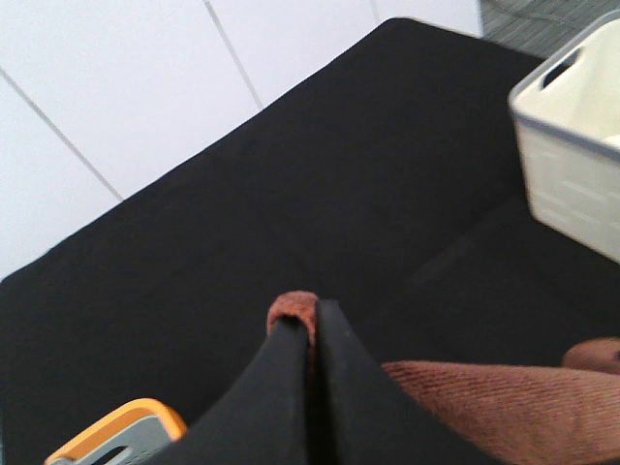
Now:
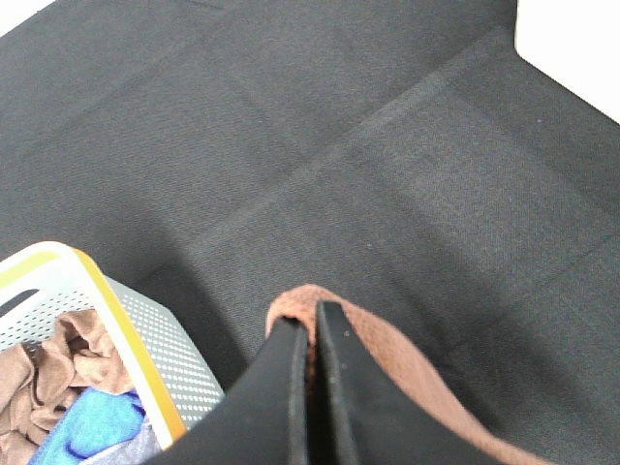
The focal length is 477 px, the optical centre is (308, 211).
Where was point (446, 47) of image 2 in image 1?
[470, 215]
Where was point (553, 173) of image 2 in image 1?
[587, 322]
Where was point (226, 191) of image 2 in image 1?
hidden
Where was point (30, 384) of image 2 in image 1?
out of view
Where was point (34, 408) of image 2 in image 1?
out of view
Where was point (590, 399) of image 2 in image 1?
out of view
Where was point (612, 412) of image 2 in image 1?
out of view
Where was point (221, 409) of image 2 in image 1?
on the gripper
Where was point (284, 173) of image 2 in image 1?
hidden
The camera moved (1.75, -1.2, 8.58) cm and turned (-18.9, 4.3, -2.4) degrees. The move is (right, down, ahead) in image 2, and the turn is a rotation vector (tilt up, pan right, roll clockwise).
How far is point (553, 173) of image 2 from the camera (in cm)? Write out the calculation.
In image 1: (587, 322)
Lens distortion: small
Corrected for the turn = (587, 322) rotated by (18.9, -4.3, 2.4) degrees = (533, 171)
Disparity in x = 533 - 553 = -20 px
Pixels from centre = 533 - 308 = 225 px
Depth = (focal length * move right - pixels from centre * move ahead) / disparity = (477 * 1.75 - 225 * 8.58) / (-20) = (834.75 - 1930.5) / (-20) = -1095.75 / (-20) = 54.8 cm
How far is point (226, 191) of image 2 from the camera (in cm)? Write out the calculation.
In image 1: hidden, so can't triangulate
Depth by eye ~ 64.9 cm
